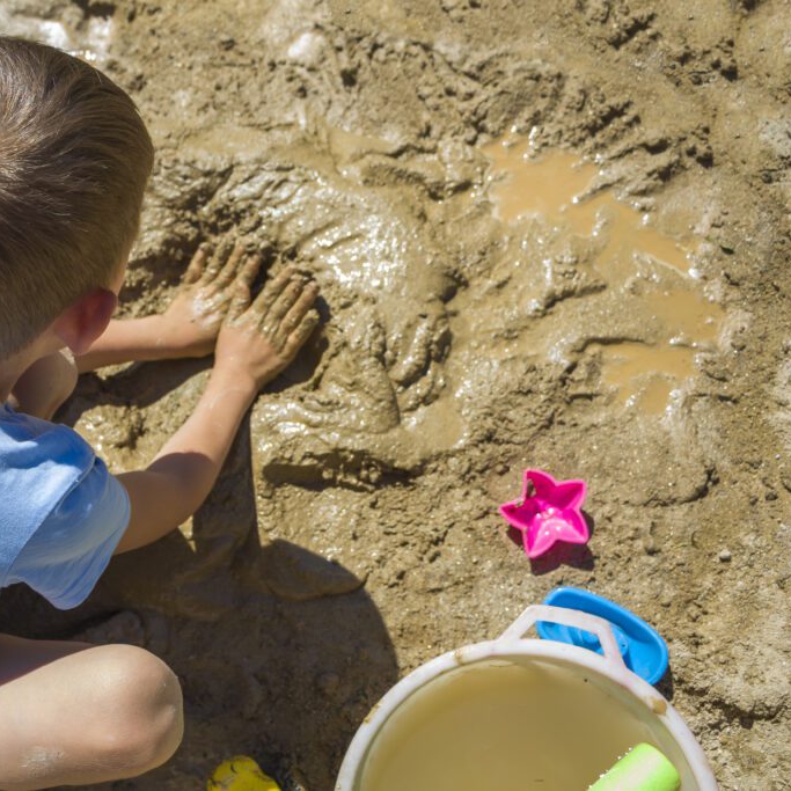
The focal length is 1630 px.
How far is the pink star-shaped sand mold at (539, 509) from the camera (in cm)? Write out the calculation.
Endpoints: (499, 513), (584, 513)
Real size ≈ 6.4 cm
Size in the image = 584 - 499 = 85 px
Distance from the camera = focal length * real size / size in the image = 1630 * 6.4 / 85 = 122.7 cm
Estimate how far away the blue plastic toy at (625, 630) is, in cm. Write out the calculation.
Endpoints: (542, 603), (668, 657)
Real size ≈ 10.2 cm
Size in the image = sqrt((668 - 542)^2 + (657 - 603)^2) = 137 px
Distance from the camera = focal length * real size / size in the image = 1630 * 10.2 / 137 = 121.4 cm
